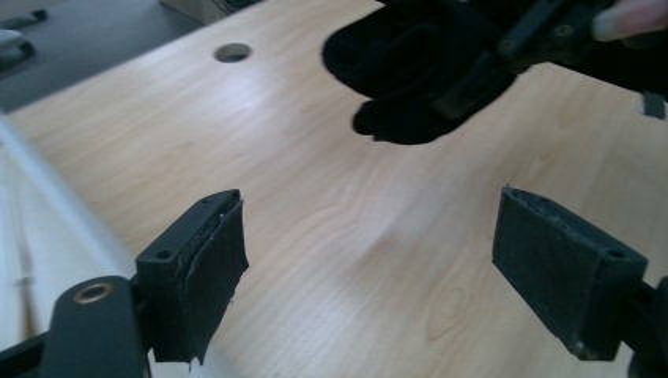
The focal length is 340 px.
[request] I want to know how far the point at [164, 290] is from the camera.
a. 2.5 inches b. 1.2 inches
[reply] a
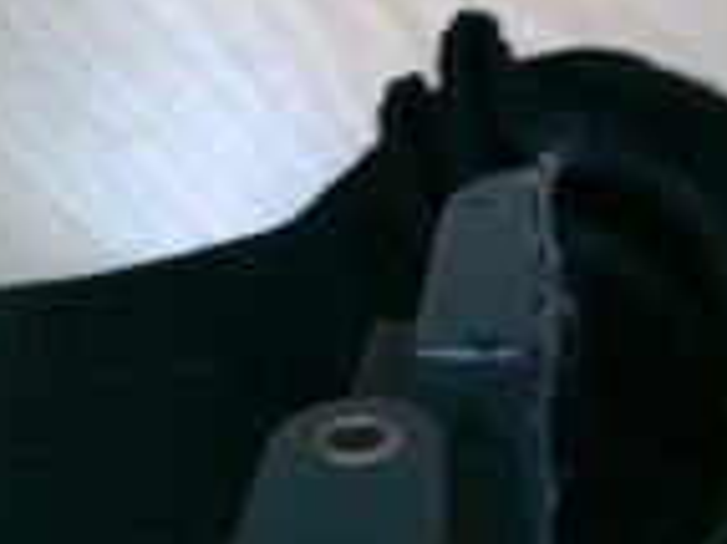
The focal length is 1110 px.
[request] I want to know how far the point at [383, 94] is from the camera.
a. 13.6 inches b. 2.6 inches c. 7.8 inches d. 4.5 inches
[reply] c
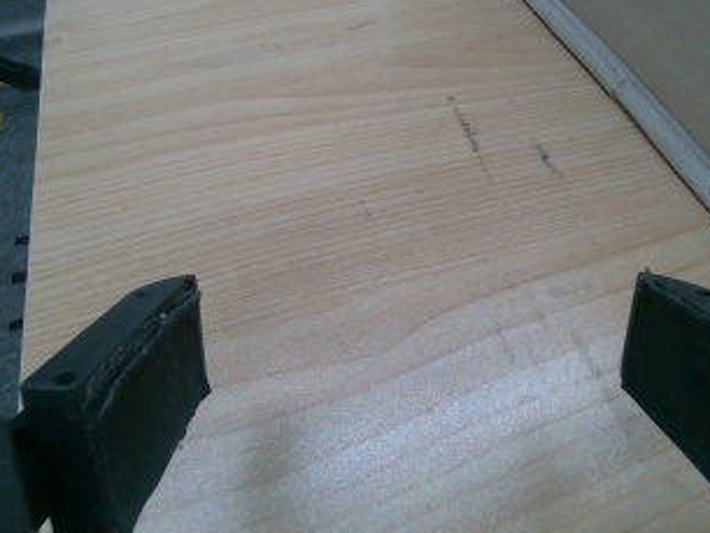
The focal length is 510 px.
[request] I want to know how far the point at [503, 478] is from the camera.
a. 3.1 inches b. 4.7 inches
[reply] b
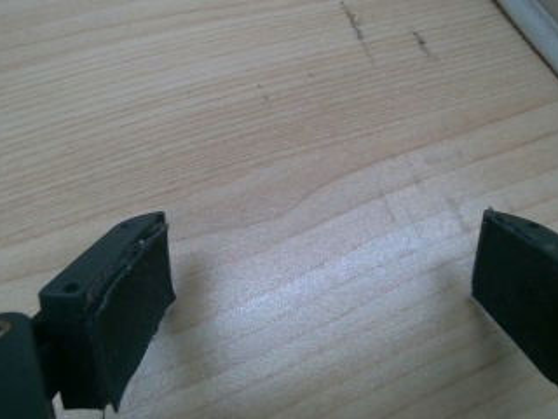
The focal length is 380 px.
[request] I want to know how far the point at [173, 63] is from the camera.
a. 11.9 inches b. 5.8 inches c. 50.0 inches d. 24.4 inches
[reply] b
